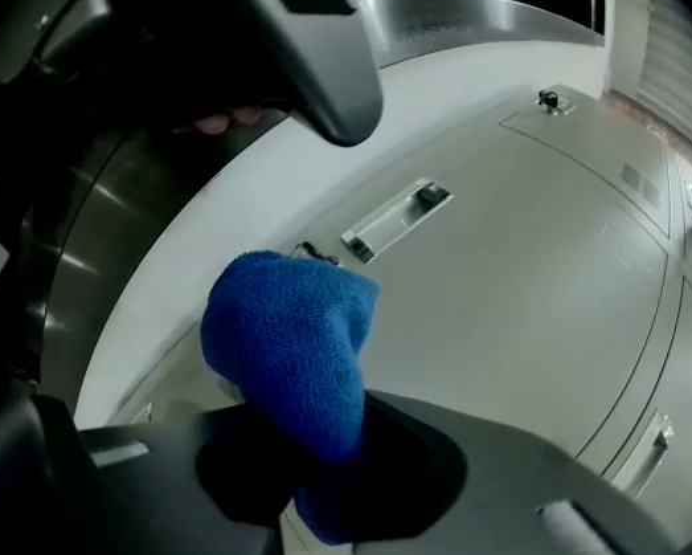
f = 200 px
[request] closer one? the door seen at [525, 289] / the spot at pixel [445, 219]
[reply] the door seen at [525, 289]
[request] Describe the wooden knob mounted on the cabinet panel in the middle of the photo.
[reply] It isn't a wooden knob but a shiny, rectangular metallic handle.
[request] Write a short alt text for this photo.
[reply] A dark gripper holds a bunched-up blue cloth in front of pale cabinets with shiny handles.
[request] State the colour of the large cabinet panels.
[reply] Pale grey or off-white
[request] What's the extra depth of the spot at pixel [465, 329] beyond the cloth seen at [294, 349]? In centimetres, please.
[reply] 5.6 cm
